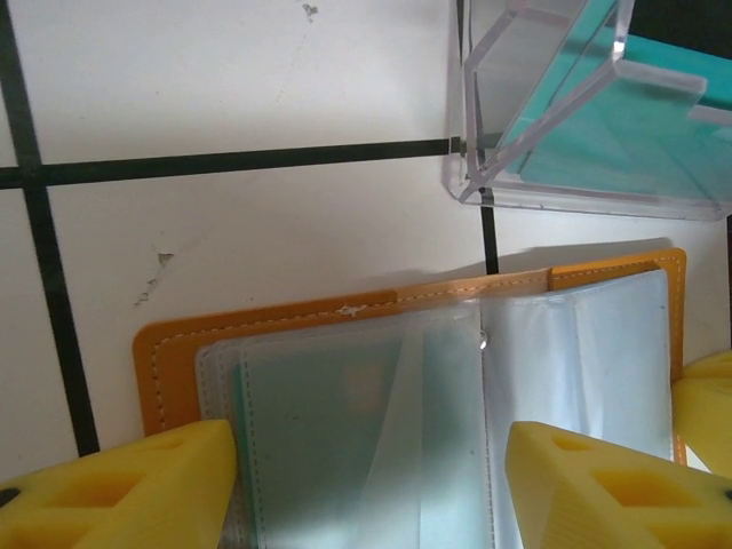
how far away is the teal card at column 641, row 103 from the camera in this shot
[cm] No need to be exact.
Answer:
8 cm.
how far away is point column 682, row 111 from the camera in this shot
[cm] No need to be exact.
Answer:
9 cm.
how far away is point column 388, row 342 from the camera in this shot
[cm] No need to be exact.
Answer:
10 cm.
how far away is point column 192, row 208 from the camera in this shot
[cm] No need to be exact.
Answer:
9 cm.
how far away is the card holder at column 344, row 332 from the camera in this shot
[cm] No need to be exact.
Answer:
10 cm.
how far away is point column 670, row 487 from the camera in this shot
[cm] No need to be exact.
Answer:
7 cm.
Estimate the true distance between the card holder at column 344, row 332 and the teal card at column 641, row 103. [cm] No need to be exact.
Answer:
7 cm.
